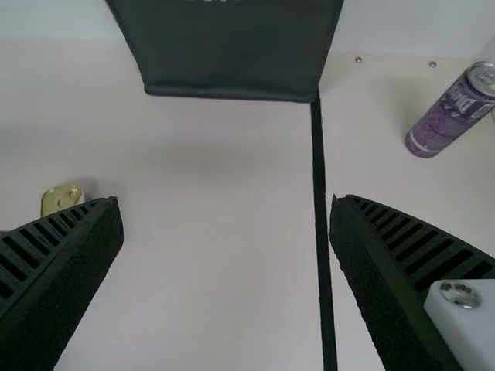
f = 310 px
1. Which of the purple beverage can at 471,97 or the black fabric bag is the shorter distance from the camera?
Should be the purple beverage can.
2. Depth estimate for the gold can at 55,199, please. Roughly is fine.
The depth is 40 cm.
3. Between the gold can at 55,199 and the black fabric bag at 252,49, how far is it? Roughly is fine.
Somewhere around 34 cm.
